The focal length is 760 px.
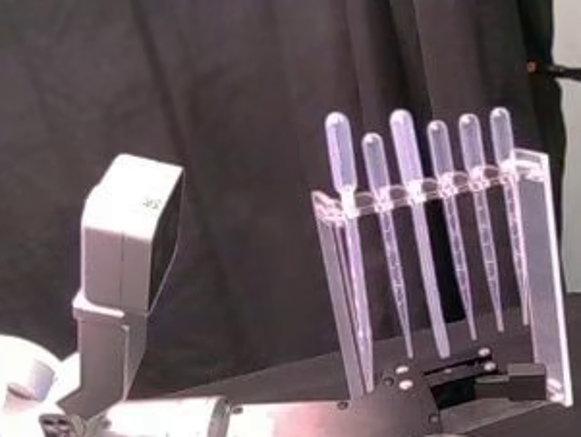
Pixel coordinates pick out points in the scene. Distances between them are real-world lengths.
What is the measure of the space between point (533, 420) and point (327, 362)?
231 mm

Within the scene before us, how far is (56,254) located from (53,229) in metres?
0.041

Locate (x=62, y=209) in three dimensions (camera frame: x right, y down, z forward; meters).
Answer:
(-0.347, -0.012, 1.233)

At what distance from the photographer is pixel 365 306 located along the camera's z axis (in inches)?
20.94

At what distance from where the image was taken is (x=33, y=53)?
1.182m

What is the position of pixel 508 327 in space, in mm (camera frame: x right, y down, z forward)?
(207, 104, 698)

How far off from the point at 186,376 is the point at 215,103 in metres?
0.450

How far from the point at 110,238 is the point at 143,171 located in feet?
0.098

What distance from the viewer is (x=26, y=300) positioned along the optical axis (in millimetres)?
1271

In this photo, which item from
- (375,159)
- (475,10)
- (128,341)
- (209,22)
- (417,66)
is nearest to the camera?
(128,341)

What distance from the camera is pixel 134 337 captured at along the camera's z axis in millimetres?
302

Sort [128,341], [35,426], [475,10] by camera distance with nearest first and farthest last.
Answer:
1. [128,341]
2. [35,426]
3. [475,10]

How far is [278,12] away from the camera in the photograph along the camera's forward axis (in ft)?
3.705

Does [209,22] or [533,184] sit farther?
[209,22]

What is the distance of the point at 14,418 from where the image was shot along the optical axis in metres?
0.347

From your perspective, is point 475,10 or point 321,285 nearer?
point 475,10

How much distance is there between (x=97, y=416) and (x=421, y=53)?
27.09 inches

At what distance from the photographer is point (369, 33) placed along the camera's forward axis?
0.996m

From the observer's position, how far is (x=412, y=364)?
0.370m

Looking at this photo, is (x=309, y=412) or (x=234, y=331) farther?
(x=234, y=331)

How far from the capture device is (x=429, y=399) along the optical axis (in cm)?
34.4

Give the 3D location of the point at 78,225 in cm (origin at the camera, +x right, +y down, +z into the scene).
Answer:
(-32.5, 1.2, 123.7)

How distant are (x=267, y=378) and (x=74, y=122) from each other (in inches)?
25.15
